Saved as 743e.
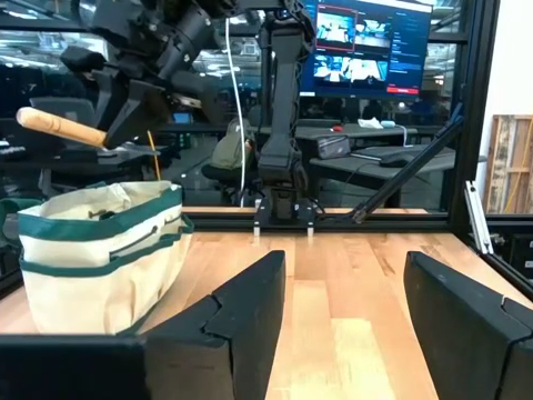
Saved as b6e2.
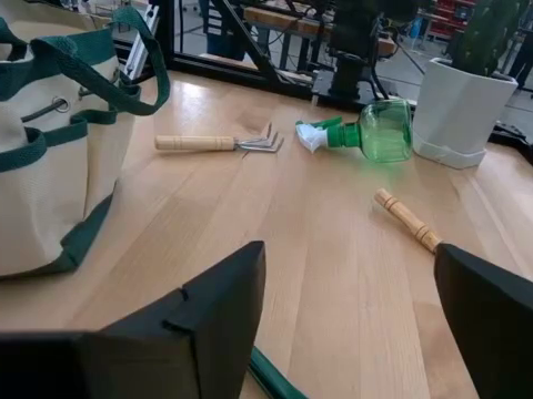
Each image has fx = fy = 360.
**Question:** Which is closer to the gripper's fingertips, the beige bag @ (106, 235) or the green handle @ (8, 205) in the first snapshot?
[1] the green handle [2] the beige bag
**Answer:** [2] the beige bag

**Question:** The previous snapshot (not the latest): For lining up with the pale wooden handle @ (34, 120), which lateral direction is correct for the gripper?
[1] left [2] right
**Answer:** [1] left

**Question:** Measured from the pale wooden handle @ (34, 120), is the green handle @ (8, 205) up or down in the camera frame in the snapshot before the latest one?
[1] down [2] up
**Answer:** [1] down

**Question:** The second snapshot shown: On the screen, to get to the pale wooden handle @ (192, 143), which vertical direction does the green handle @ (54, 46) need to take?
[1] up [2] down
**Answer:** [2] down

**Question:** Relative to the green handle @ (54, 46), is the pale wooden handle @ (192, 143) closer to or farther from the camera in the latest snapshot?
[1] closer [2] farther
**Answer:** [2] farther

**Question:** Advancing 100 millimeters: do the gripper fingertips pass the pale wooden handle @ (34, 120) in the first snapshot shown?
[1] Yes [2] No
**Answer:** [2] No

